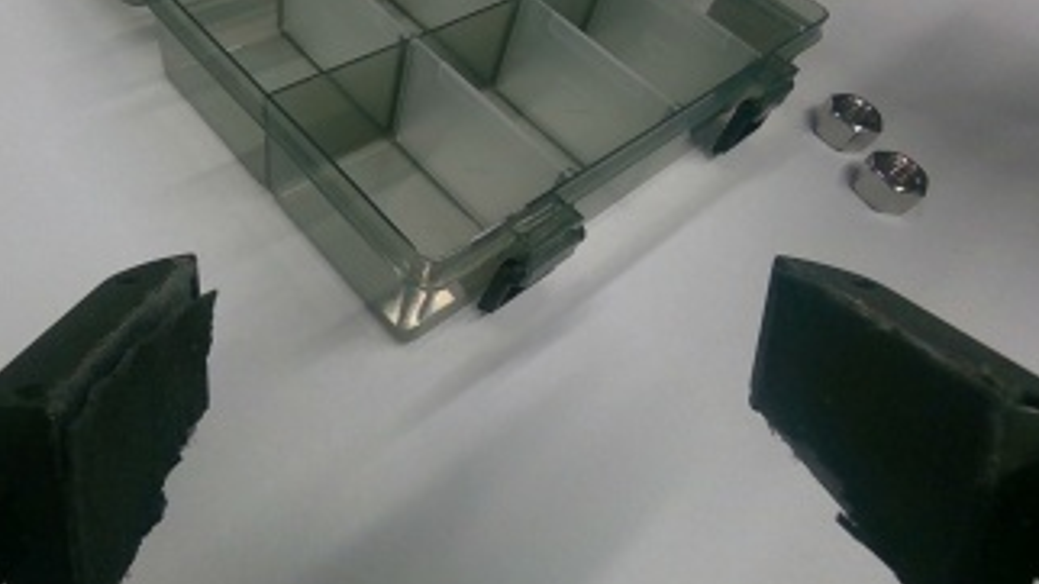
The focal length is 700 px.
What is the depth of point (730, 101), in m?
0.225
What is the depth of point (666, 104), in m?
0.210
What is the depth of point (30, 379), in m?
0.064
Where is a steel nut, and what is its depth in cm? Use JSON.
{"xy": [892, 175], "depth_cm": 25.1}
